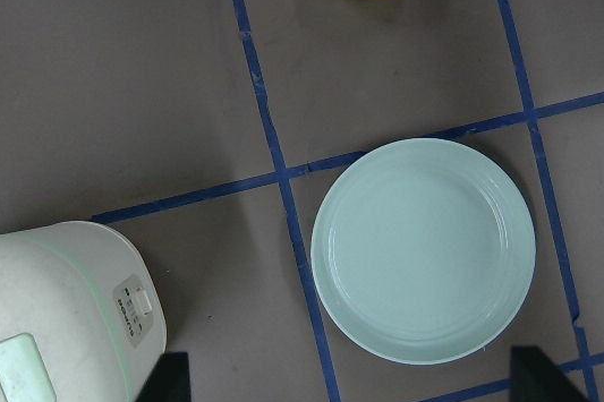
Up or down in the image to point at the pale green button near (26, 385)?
down
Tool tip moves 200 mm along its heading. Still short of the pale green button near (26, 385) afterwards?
No.
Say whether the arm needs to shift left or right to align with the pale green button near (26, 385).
left
